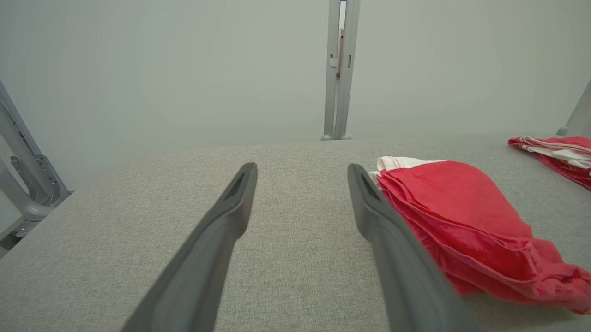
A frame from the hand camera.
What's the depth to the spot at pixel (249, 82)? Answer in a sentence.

The z-distance from the camera to the spot at pixel (249, 82) is 27.1in.

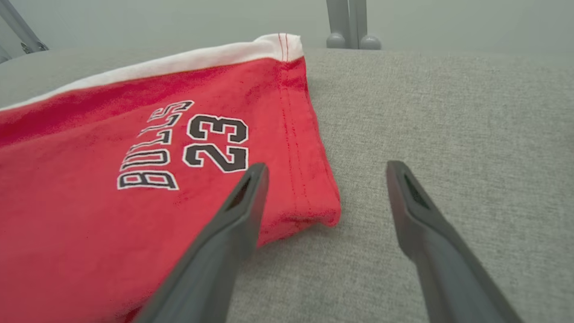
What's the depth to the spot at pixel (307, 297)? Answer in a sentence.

The z-distance from the camera to the spot at pixel (307, 297) is 4.8in.

